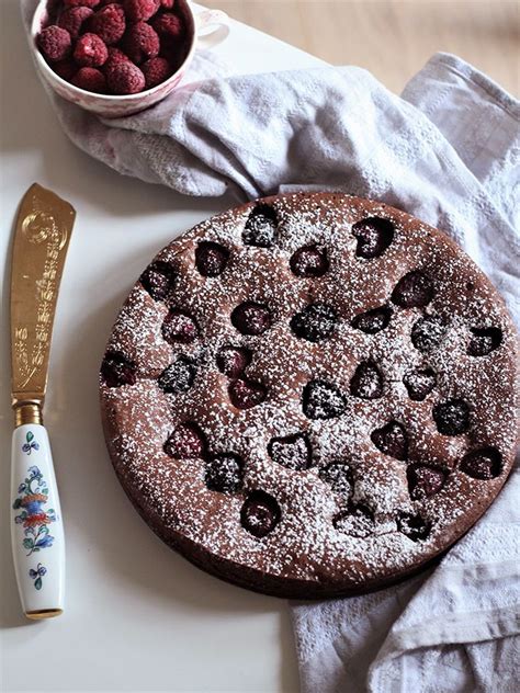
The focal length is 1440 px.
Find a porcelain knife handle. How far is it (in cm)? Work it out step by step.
Location: (37, 525)
Endpoints: (29, 424), (44, 617)
Span in pixels = √((44 − 29)² + (617 − 424)²) = 194 px
Real span ≈ 10.6 cm
Depth = focal length × real span / span in pixels = 1440 × 10.6 / 194 = 78.7 cm
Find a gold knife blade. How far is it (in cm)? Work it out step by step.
Location: (35, 295)
Endpoints: (24, 422), (44, 188)
Span in pixels = √((44 − 24)² + (422 − 188)²) = 235 px
Real span ≈ 14.2 cm
Depth = focal length × real span / span in pixels = 1440 × 14.2 / 235 = 87.0 cm
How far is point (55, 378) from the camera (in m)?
0.849
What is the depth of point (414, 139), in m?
0.898
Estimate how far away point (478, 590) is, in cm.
78.6
